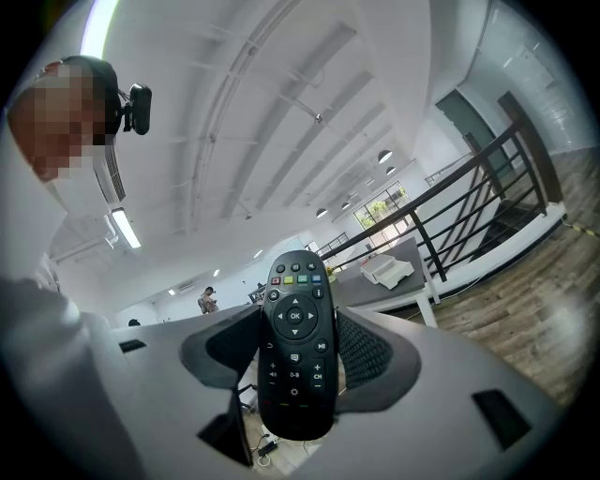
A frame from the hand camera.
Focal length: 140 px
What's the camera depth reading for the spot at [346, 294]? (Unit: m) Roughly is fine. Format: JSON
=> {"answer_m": 1.0}
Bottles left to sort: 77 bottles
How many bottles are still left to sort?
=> 77 bottles
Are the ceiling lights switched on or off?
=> The long ceiling lights on the left are switched on.
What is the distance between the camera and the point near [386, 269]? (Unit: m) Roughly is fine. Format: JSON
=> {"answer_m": 0.8}
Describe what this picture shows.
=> A gripper holds a black remote control in a bright white room with a wooden floor, a dark railing and a few people in view.
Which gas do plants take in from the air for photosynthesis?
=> Carbon dioxide
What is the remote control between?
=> The remote control is between the two dark jaws of the gripper.
